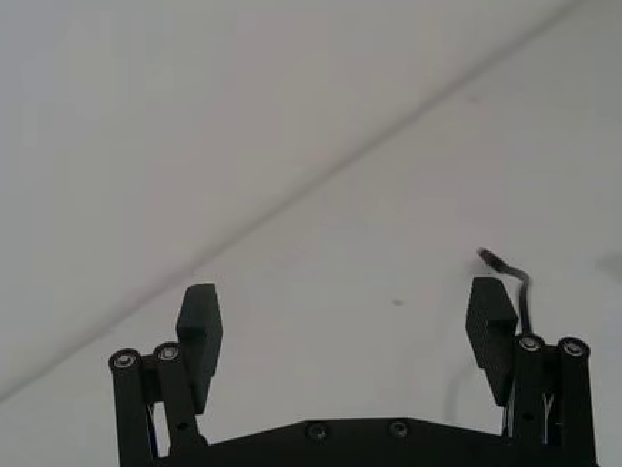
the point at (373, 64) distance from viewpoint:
57.0 cm.
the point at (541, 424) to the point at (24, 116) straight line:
36.0 cm.
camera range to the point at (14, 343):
42.2 cm.
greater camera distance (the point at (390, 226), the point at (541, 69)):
The point at (541, 69).
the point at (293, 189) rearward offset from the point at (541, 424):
42.8 cm.
